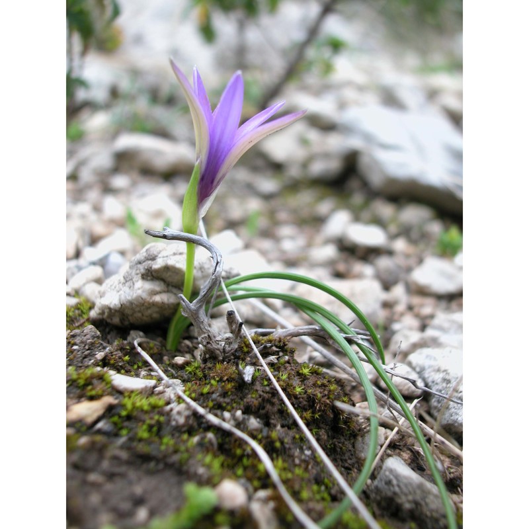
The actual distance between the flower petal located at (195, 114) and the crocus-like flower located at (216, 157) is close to 1.4 centimeters.
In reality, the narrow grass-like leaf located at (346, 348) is 0.2 centimeters wide.
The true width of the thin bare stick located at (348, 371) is 0.2 centimeters.
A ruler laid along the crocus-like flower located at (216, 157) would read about 8.1 centimeters.
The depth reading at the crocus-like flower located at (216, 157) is 18.0 centimeters.
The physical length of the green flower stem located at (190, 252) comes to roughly 5.7 centimeters.
